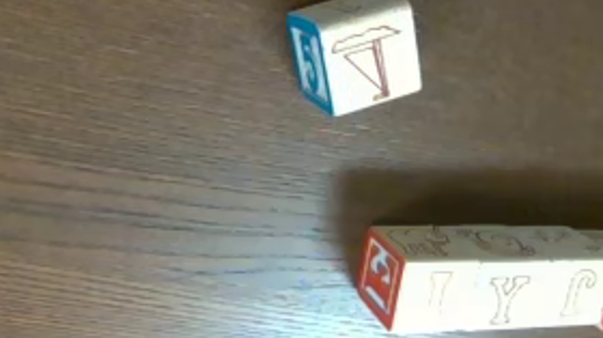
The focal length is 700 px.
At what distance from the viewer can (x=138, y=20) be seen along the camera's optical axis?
0.218 meters

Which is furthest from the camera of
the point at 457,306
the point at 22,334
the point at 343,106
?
the point at 457,306

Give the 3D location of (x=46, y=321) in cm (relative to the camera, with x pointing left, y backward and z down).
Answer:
(9.1, -24.2, 5.5)

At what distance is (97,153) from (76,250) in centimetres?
3.6

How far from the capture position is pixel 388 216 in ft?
0.906

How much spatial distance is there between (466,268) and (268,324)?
7.7 centimetres

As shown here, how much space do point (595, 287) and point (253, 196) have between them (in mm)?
137

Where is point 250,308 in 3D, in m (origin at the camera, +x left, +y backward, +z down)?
(0.020, -0.269, 0.053)

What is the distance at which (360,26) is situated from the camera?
0.696 ft

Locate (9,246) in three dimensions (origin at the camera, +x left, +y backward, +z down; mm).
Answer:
(99, -228, 26)

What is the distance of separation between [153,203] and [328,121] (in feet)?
0.225

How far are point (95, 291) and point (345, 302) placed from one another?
98 mm

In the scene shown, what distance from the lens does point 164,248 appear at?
0.248 metres

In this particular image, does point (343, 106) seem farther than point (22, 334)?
No

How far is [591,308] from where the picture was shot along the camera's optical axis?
28.5 cm

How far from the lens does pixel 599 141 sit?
0.299 meters

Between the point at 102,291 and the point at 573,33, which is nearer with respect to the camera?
the point at 102,291

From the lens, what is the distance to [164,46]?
0.224 metres

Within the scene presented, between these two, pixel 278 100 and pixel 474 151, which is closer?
pixel 278 100

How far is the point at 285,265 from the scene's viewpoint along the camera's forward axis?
0.880 feet

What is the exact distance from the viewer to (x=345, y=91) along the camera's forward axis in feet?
0.715

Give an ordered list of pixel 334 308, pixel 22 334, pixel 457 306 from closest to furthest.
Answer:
pixel 22 334, pixel 457 306, pixel 334 308

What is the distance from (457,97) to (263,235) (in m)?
0.089
